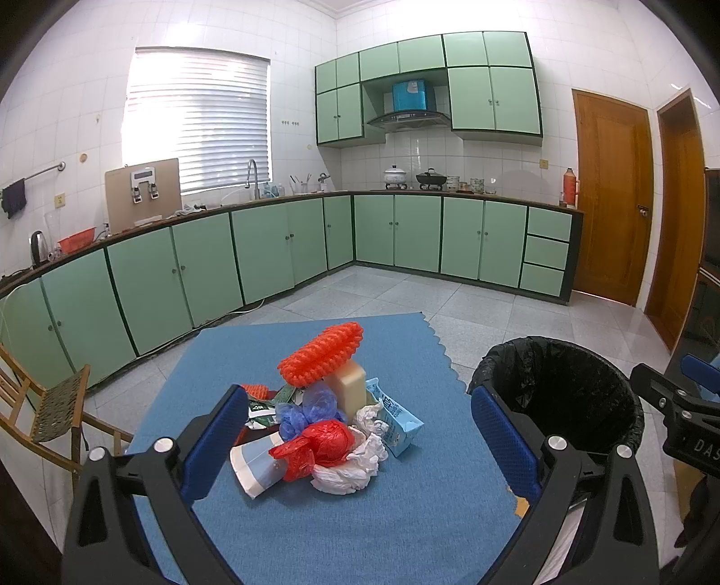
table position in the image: [351, 530]
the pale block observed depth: 13 in
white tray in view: No
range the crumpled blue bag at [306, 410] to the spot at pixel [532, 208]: 83 in
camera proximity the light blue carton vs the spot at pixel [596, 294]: The light blue carton
